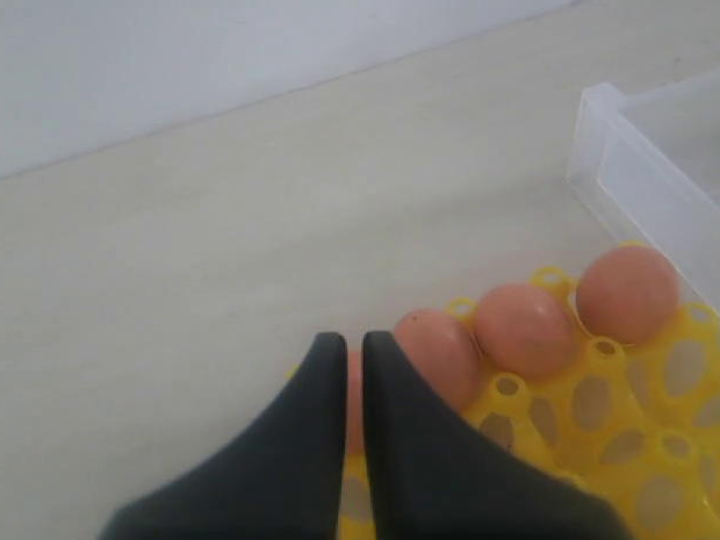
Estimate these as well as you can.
> distance from camera to the spot at column 380, row 193, in millimetres? Roughly is fine. Tell me briefly.
In camera coordinates, the spot at column 380, row 193 has a depth of 421 millimeters.
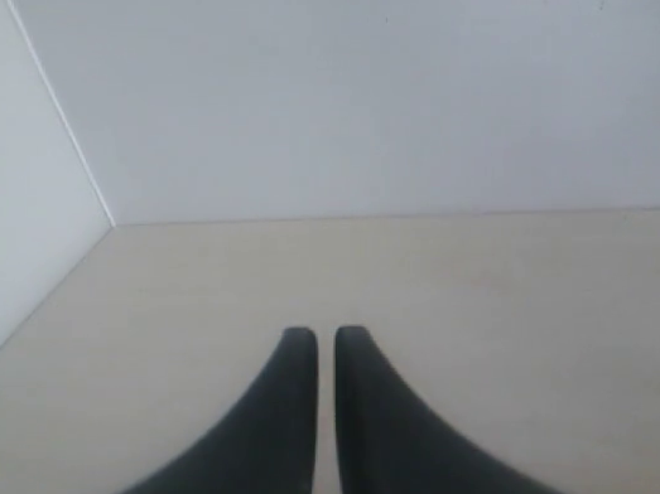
> distance from camera to the spot at column 545, row 107, in millimetres? Roughly is fine. Tell me briefly.
In camera coordinates, the spot at column 545, row 107 has a depth of 506 millimeters.
